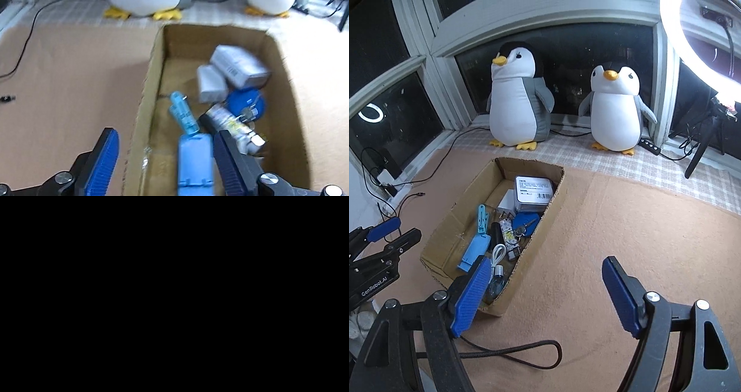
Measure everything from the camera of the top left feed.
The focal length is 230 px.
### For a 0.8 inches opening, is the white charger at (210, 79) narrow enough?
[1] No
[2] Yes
[1] No

